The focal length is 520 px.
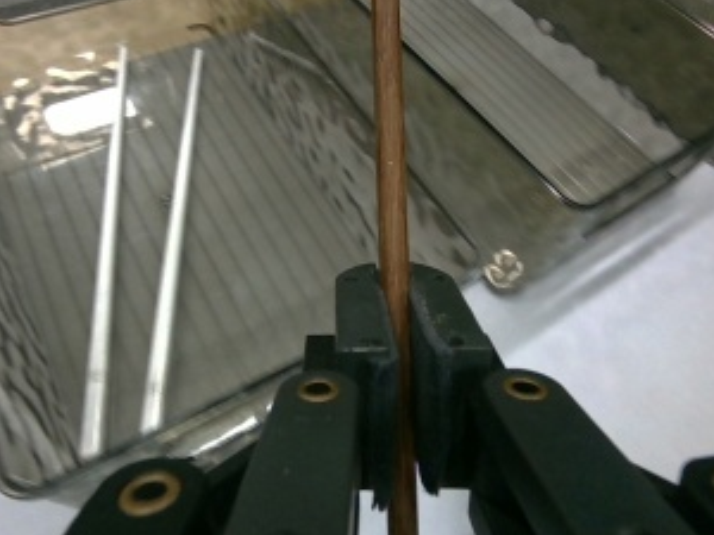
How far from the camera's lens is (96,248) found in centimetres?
24.2

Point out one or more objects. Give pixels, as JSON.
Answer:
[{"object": "wooden chopstick", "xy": [389, 165]}]

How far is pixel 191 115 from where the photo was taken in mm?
288

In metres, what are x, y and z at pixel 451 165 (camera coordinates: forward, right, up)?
(0.238, 0.043, 0.047)

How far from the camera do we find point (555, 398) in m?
0.07

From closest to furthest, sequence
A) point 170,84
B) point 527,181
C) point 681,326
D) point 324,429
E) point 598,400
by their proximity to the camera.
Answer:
point 324,429 < point 527,181 < point 598,400 < point 681,326 < point 170,84

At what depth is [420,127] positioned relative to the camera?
0.24 metres

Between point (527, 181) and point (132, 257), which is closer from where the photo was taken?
point (527, 181)

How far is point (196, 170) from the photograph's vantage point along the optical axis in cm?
27.3

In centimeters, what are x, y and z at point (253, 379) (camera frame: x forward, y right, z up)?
(22.0, -4.4, -4.8)

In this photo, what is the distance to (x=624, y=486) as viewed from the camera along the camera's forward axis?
5.4 cm

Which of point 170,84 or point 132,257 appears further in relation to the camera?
point 170,84

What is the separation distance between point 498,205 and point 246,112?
15.7cm

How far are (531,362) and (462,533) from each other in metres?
0.08

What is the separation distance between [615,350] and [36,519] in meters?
0.26

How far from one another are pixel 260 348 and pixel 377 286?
13.8cm

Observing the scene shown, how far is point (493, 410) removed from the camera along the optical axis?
6.8 centimetres

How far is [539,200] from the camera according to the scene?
20.1 cm
